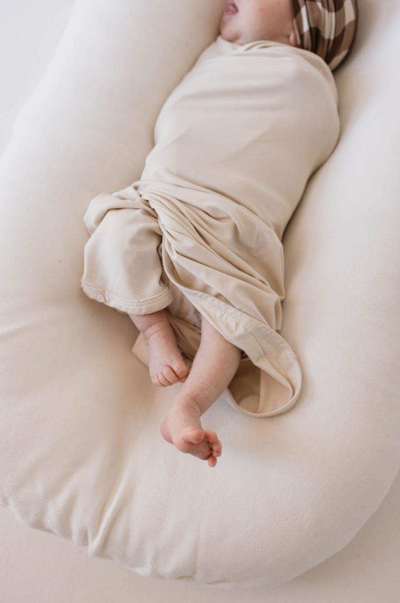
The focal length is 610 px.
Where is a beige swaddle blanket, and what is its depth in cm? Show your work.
Pixel: (220, 210)
Edge pixels: (190, 358), (256, 42)
Size in the image = sqrt((256 - 190)^2 + (358 - 42)^2) = 323 px
Physical size: about 36.0 cm
Depth = focal length * physical size / size in the image = 610 * 36.0 / 323 = 68.0 cm
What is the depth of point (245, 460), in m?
0.593
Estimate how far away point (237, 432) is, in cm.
61.2
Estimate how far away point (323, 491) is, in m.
0.565
